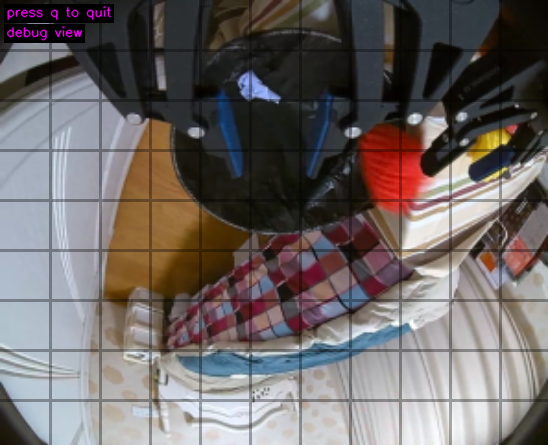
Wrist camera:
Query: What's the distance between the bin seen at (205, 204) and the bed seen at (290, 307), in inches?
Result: About 18.7 inches.
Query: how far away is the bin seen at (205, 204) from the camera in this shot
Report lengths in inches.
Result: Depth: 10.1 inches.
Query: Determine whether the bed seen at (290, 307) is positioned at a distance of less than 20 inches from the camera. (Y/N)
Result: N
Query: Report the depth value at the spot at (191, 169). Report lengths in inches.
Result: Somewhere near 9.1 inches.
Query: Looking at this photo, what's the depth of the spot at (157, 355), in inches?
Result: Maybe 44.6 inches.
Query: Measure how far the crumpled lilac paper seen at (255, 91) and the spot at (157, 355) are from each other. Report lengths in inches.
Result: They're about 64.5 inches apart.
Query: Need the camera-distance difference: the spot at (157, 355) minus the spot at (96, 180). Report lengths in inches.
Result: The spot at (157, 355) is farther by 30.6 inches.
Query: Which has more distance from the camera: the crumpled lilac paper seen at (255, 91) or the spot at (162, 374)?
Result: It would be the spot at (162, 374).
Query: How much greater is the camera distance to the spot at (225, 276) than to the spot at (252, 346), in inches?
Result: 11.8 inches behind.
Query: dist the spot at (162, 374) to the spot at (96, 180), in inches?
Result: 66.4 inches or so.
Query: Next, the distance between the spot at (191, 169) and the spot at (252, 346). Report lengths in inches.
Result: Looks like 25.0 inches.
